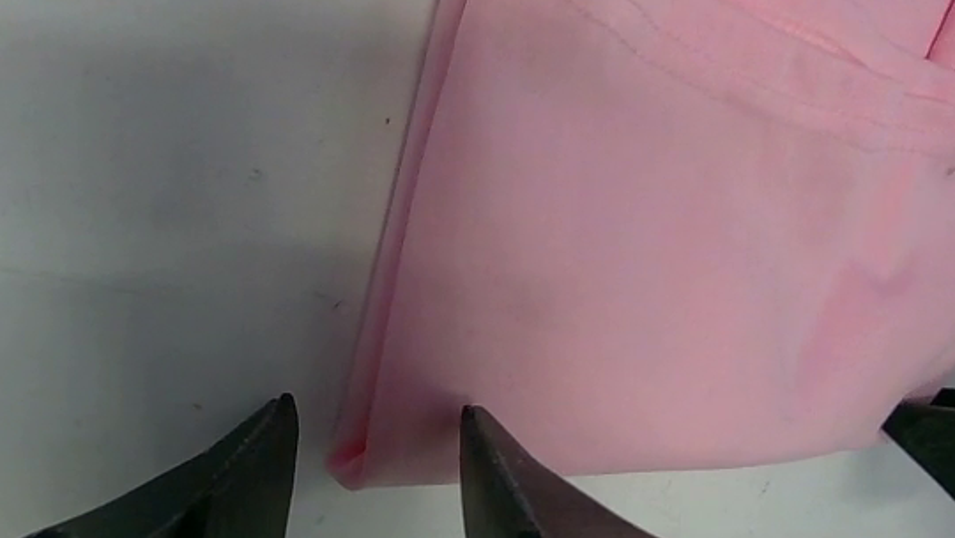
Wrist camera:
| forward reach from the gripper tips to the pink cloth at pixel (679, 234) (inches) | 2.4 |
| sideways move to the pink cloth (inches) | right by 3.2 |
